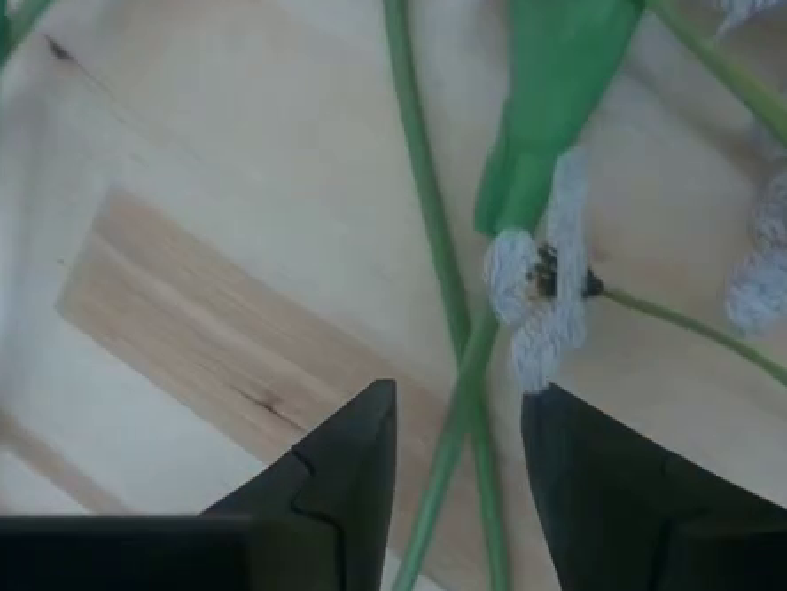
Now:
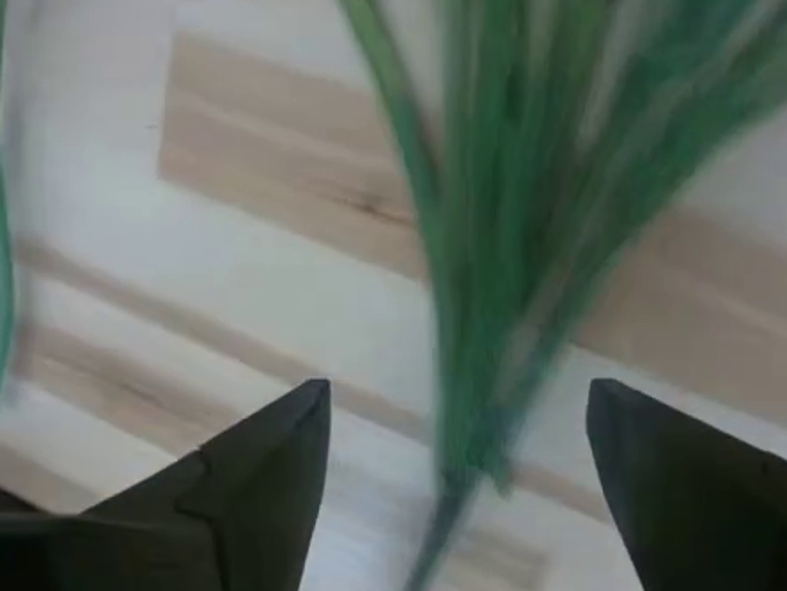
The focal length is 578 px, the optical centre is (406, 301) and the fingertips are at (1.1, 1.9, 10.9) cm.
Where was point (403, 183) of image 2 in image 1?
[307, 393]
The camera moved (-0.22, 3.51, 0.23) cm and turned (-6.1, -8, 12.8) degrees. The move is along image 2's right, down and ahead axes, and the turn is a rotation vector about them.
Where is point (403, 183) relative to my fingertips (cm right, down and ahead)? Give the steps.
In image 1: (307, 393)
Lens distortion: small
Corrected for the turn = (307, 393) rotated by (6.1, 8, -12.8) degrees = (404, 341)
Disparity in y = 341 - 183 = 158 px
Pixels from centre = 341 - 301 = 40 px
Depth = (focal length * move down - pixels from centre * move ahead) / disparity = (578 * 3.51 - 40 * 0.23) / 158 = (2028.78 - 9.2) / 158 = 2019.58 / 158 = 12.8 cm
Right of the camera = (x - centre x) * depth / focal length = (403 - 406) * 12.8 / 578 = -0.1 cm
Down from the camera = (y - centre y) * depth / focal length = (183 - 301) * 12.8 / 578 = -2.6 cm
From the fingertips = (right, down, depth) - fingertips = (-0.1, -2.6, 12.8) - (1.1, 1.9, 10.9) = (-1.2, -4.5, 1.9) cm
Between the fingers? no
